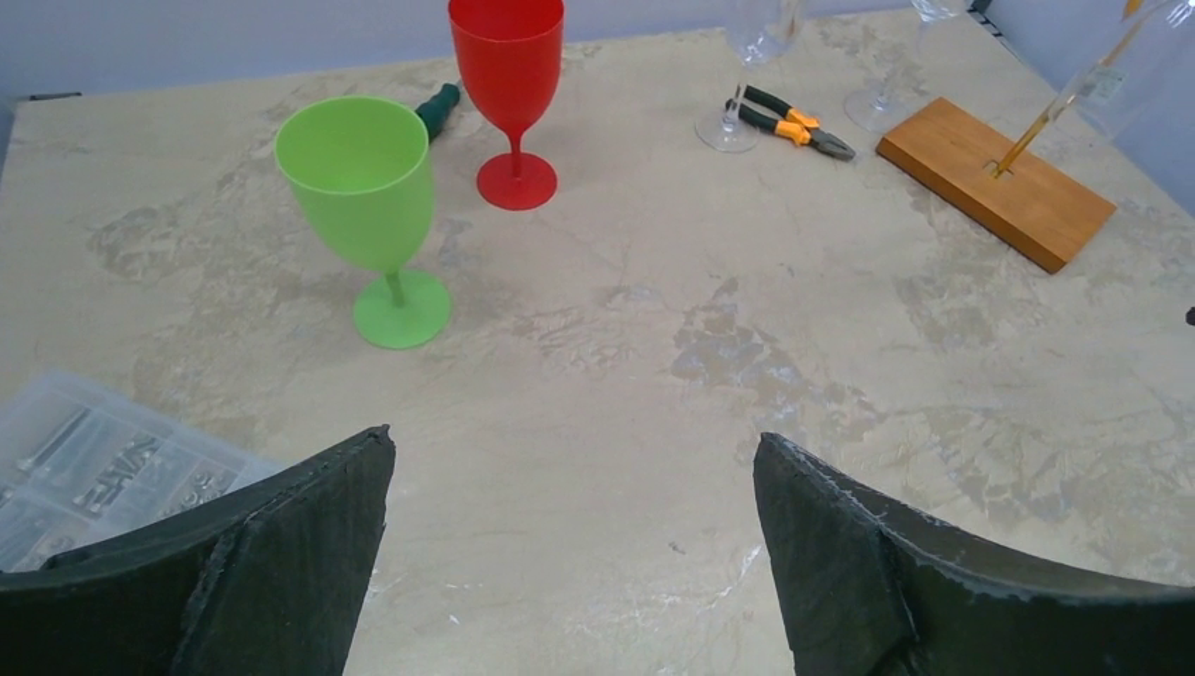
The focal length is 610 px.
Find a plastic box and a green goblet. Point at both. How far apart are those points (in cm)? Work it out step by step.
Plastic box: pixel (106, 468), depth ≈ 36.9 cm
Green goblet: pixel (350, 144), depth ≈ 37.6 cm
Difference across the image ≈ 25.0 cm
Depth difference = 37.6 - 36.9 = 0.7 cm
Straight-line distance = √(difference across the image² + depth difference²) = √(25.0² + 0.7²) = 25.0 cm
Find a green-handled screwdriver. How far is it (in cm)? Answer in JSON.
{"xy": [437, 102], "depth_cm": 58.2}
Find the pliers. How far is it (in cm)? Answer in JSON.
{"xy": [798, 127], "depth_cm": 62.5}
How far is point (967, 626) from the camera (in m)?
0.063
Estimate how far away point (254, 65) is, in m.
0.610
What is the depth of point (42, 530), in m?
0.347
